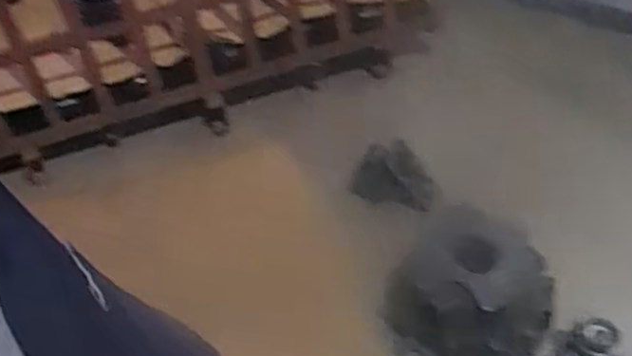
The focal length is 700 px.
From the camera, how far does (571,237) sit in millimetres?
1764

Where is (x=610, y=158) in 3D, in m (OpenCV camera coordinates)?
(0.804, -0.054, 1.931)

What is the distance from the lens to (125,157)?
2.004 meters

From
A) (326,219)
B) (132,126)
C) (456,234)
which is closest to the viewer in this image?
(456,234)

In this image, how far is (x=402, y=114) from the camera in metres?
2.101

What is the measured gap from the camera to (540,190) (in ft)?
6.282

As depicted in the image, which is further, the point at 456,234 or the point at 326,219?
the point at 326,219

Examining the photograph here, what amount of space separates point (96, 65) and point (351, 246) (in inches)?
35.45

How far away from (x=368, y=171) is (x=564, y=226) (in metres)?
0.516

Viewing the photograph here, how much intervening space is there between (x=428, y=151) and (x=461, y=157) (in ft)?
0.330

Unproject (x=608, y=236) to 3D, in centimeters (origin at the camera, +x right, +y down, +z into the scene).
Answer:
(72.0, 14.5, 173.4)

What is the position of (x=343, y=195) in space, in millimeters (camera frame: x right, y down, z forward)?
(73, 44, 1820)

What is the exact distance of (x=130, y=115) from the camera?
200.0 cm

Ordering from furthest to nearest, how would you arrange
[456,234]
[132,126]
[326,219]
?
[132,126] > [326,219] > [456,234]

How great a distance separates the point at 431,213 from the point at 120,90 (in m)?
0.929

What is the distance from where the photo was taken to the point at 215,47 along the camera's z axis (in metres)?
2.043

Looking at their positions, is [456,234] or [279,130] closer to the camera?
[456,234]

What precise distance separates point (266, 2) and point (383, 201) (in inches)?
27.76

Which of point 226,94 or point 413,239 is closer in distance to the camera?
point 413,239

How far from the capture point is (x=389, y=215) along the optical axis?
173.8cm

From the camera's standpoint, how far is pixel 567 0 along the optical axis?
2232 mm

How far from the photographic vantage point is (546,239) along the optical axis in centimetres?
175.7

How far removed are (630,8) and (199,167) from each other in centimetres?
137.1
